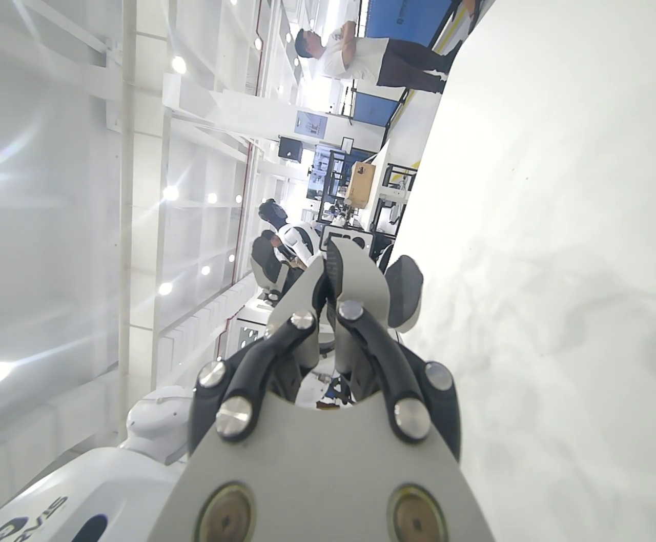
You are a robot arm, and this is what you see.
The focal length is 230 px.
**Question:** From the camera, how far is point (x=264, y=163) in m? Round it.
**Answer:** around 4.9 metres

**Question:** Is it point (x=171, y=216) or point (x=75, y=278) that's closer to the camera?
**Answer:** point (x=75, y=278)

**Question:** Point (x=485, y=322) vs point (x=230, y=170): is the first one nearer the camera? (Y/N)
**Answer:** Y

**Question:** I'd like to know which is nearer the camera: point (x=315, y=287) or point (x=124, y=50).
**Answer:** point (x=315, y=287)

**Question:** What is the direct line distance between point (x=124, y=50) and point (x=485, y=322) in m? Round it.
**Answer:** around 3.9 metres

